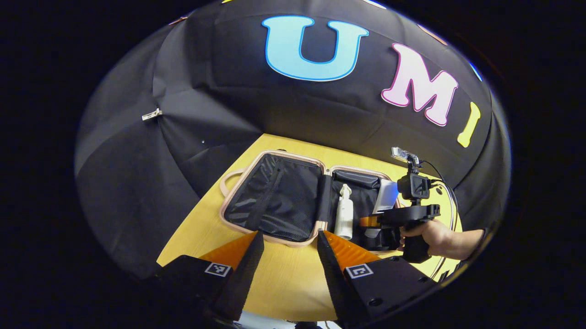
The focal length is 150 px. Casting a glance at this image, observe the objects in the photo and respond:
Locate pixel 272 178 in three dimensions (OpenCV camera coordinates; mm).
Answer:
(-71, 38, 436)

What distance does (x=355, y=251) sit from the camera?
0.305ft

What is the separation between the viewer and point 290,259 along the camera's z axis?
0.898 ft

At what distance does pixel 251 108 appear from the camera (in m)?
0.564

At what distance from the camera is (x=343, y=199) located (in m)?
0.398

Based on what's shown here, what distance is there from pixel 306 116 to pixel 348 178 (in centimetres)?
30.5

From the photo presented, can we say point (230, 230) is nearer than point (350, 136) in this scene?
Yes

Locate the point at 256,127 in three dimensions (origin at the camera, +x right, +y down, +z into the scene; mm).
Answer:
(-193, -218, 674)

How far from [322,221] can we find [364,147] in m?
0.436

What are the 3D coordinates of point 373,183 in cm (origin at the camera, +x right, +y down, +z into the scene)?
(27.1, 6.3, 46.9)

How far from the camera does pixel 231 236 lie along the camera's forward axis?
294mm

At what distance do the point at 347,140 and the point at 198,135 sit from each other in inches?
26.67

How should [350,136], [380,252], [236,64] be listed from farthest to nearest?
[350,136]
[236,64]
[380,252]

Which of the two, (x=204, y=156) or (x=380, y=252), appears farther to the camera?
(x=204, y=156)

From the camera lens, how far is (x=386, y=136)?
50.8 cm

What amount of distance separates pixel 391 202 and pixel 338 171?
24.2cm

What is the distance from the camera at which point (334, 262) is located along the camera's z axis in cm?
8.2

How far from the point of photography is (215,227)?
1.000ft

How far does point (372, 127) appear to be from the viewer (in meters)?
0.494

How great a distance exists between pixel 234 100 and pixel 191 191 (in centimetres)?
53.5

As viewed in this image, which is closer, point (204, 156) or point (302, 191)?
point (302, 191)

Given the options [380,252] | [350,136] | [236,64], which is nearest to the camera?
[380,252]

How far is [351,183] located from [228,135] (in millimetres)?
602
